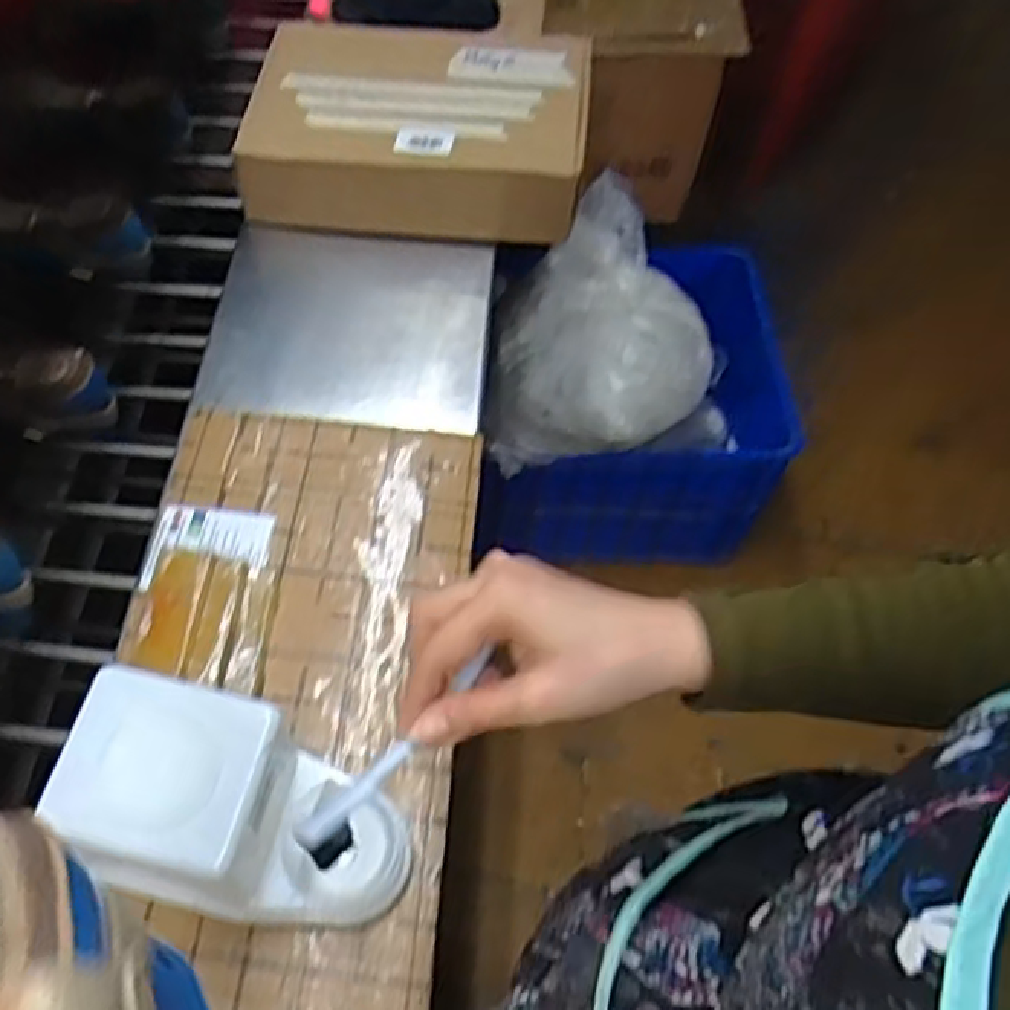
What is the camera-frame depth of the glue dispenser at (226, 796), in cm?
52.4
